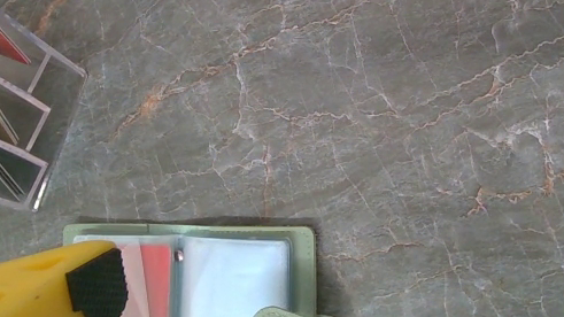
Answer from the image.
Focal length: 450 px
**If the end effector should aim straight at the card holder located at 249,315, what in-plane move is needed, in inches?**
Adjust 1.8 inches left and 4.6 inches down.

**Along the approach vector, what's the offset from the TCP to the card holder located at 249,315, in inches?**
3.0 inches along the approach axis.

